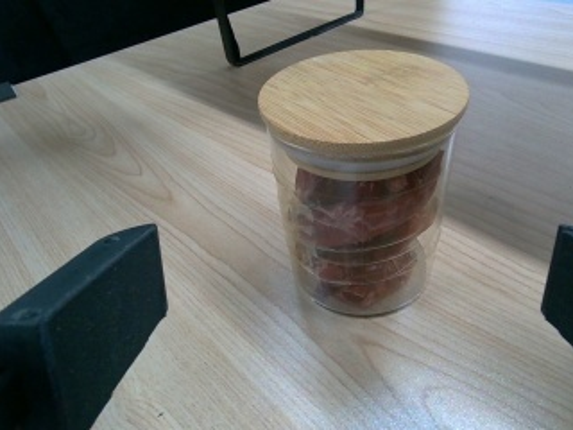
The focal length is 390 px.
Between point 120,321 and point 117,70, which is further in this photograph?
point 117,70

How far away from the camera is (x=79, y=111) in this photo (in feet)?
1.113

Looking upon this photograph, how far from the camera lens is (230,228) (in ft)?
0.672

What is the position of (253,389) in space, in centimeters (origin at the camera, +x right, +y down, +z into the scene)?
(-1.1, 6.2, 13.9)

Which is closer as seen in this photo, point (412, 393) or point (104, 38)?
point (412, 393)

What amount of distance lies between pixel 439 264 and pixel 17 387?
0.500ft

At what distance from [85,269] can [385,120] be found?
0.083 m

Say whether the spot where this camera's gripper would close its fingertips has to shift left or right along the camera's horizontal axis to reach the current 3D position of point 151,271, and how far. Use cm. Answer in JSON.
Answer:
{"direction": "left", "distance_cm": 4.8}

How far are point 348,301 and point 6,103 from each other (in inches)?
15.00

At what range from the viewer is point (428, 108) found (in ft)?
0.366

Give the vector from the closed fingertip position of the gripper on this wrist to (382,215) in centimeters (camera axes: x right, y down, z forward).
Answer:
(1.2, -0.6, 1.1)

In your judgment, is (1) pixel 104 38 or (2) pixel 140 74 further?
(1) pixel 104 38

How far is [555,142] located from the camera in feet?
0.714

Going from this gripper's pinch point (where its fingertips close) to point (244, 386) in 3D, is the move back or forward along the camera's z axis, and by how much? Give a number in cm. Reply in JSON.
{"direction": "forward", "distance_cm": 2.9}

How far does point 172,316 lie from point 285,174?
0.082 metres

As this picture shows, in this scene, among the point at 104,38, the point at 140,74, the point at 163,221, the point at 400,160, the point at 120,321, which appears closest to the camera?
the point at 120,321

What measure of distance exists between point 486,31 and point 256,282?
0.357 meters

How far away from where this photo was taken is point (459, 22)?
400 millimetres

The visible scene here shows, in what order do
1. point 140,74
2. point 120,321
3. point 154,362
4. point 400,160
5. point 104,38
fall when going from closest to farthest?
point 120,321 → point 400,160 → point 154,362 → point 140,74 → point 104,38

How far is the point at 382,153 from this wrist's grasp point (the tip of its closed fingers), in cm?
2.6

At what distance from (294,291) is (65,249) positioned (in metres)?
0.126

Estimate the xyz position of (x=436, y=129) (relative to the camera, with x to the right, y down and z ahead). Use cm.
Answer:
(4.1, -2.3, 10.4)

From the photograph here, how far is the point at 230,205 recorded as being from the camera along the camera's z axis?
21.9cm

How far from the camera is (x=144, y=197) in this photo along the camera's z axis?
235 mm

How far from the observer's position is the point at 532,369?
0.420 ft

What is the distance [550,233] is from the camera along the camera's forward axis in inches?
6.69

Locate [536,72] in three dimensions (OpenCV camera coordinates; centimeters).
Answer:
(19.6, -11.2, 28.8)
